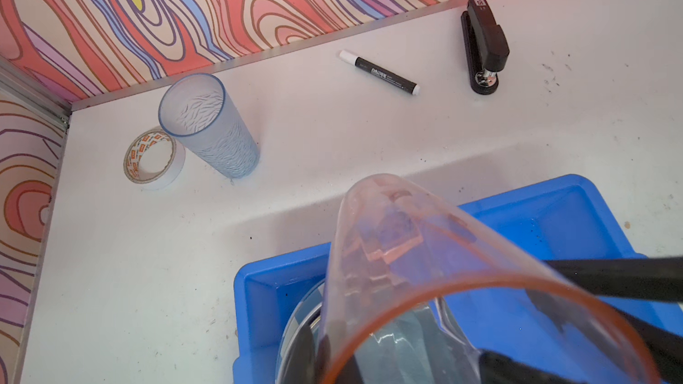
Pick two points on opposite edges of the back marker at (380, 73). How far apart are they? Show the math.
True span ≈ 14.4 cm
Edge pixels: (338, 53), (417, 91)
Apparent span = √((417 - 338)² + (91 - 53)²) = 88 px
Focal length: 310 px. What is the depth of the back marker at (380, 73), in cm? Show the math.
Depth = focal length × true span / apparent span = 310 × 14.4 / 88 = 50.7 cm
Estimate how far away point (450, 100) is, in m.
0.46
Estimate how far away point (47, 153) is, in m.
0.58
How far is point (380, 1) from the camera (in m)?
0.54
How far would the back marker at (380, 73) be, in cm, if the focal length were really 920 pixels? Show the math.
Depth = focal length × true span / apparent span = 920 × 14.4 / 88 = 150.5 cm
